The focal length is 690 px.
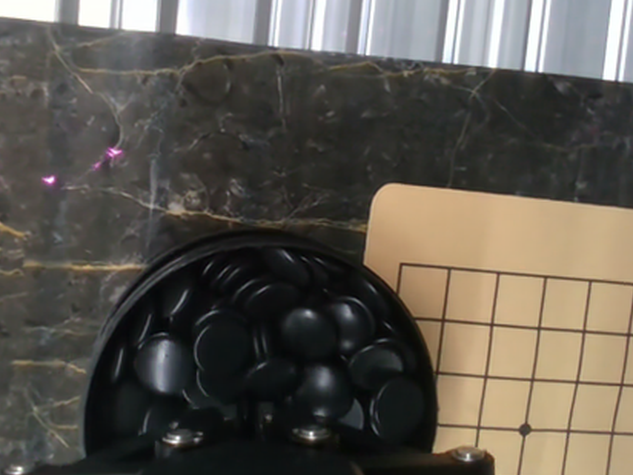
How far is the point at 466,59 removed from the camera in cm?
30.9

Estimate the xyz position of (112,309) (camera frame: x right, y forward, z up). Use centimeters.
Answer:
(-8.4, 28.3, -3.0)

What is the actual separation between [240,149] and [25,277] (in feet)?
0.34

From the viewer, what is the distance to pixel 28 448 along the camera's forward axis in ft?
0.92

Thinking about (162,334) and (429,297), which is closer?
(162,334)

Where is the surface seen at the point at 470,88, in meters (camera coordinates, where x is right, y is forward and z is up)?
(0.067, 0.311, 0.065)

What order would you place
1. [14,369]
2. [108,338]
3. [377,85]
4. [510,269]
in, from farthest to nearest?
[510,269] > [377,85] > [14,369] > [108,338]

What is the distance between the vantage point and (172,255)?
10.41 inches

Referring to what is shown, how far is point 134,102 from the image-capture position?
10.91 inches

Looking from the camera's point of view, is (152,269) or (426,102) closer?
(152,269)

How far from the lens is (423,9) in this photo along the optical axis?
303mm

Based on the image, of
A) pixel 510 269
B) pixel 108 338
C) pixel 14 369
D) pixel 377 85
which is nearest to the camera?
pixel 108 338

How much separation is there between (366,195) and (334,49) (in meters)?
0.06

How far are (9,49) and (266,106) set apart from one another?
105 millimetres

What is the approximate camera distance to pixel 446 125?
309 mm

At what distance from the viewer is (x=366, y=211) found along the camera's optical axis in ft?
1.00

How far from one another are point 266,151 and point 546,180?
5.03 inches

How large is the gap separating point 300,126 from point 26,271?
128 mm

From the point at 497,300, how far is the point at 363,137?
96 mm

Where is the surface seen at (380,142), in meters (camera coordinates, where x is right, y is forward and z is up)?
(0.027, 0.303, 0.041)

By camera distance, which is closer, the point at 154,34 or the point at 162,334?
the point at 162,334

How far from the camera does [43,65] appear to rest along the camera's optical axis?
0.27 meters

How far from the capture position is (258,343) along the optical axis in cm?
25.5
